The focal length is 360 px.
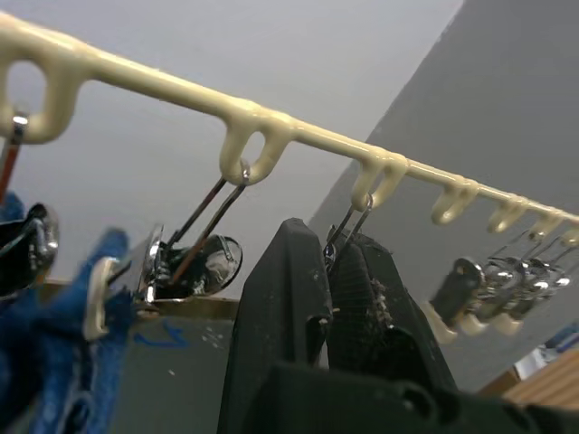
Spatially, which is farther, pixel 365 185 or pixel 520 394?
pixel 520 394

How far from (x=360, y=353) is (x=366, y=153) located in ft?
0.176

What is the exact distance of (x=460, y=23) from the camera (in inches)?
28.96

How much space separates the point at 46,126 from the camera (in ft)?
0.256

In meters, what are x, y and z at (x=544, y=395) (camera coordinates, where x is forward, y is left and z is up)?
(0.408, -0.299, -0.209)

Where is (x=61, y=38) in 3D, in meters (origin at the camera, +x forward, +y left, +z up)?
(0.064, 0.042, 0.033)

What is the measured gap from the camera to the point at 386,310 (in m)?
0.068

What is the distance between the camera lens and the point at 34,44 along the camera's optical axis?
0.061m

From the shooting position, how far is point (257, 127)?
84 mm

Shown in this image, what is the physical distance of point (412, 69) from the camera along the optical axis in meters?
0.850

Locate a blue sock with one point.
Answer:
(53,352)

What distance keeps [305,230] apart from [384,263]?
0.066 ft

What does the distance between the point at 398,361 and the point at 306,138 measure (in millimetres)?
58

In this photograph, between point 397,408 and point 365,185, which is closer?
point 397,408

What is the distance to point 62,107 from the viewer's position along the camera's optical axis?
2.94 inches

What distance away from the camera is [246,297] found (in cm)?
7.5
